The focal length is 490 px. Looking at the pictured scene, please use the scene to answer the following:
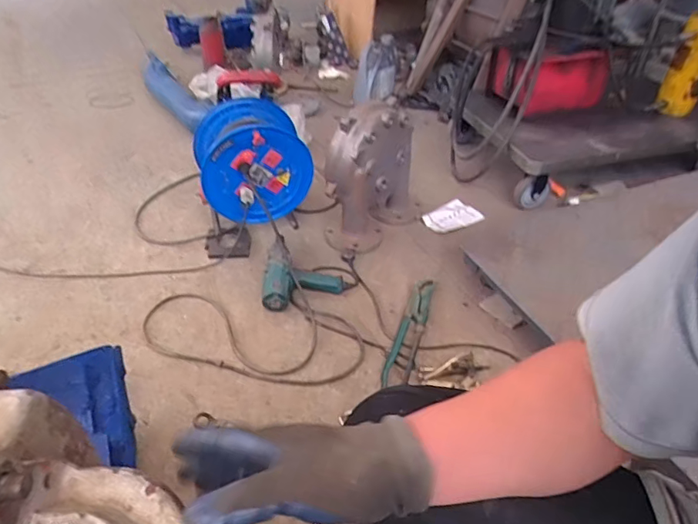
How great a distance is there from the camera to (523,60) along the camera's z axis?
1.881 m

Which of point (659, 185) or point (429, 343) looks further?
point (659, 185)

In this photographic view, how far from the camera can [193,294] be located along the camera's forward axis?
1.252m

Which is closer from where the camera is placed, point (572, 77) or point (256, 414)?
point (256, 414)

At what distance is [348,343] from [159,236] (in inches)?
26.36

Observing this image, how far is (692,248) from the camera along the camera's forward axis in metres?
0.314

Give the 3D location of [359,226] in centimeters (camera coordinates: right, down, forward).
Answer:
(3.1, -10.6, 144.3)

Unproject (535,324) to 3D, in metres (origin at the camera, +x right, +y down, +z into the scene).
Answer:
(0.444, 0.148, 1.161)

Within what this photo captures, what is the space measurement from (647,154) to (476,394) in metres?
1.667

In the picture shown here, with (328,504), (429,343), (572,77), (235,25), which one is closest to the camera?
(328,504)

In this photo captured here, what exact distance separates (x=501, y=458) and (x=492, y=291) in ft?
3.108

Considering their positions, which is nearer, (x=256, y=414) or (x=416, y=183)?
(x=256, y=414)

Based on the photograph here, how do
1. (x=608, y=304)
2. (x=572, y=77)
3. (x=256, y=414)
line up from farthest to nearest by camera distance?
1. (x=572, y=77)
2. (x=256, y=414)
3. (x=608, y=304)

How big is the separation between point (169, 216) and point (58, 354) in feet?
1.766

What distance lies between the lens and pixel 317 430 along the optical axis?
343 mm

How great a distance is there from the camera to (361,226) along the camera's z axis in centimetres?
144.6

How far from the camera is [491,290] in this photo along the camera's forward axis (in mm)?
1282

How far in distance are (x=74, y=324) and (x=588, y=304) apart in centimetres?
112.2

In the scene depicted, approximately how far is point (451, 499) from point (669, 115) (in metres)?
1.972

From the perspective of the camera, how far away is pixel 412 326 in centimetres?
118.4

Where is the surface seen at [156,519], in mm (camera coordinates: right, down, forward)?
(-140, 187, 354)

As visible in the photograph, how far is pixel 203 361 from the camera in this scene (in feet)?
3.576

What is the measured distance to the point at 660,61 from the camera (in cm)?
211.5
